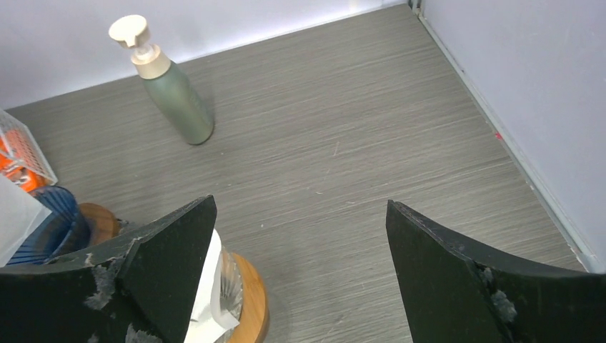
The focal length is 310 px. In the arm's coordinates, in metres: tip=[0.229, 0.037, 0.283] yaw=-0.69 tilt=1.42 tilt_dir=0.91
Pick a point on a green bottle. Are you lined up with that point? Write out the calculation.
Green bottle: at (173, 94)
Where the gripper would land, going straight down: (341, 297)
Error right in the image ≈ -0.220 m
Error up in the image ≈ 0.262 m
Image right, in the arm's axes = (cos(yaw), sin(yaw)) = (cos(-0.69), sin(-0.69)) = (0.771, -0.637)
Image up, in the arm's axes = (-sin(yaw), cos(yaw)) = (0.637, 0.771)
Move = error right × image right + error up × image up = -0.220 × (0.771, -0.637) + 0.262 × (0.637, 0.771) = (-0.003, 0.342) m
Target = tip + move = (0.229, 0.037) + (-0.003, 0.342) = (0.226, 0.379) m
Distance to move = √((-0.003)² + 0.342²) = 0.342 m
Lined up (within 0.02 m)? 0.342 ≥ 0.02, so no
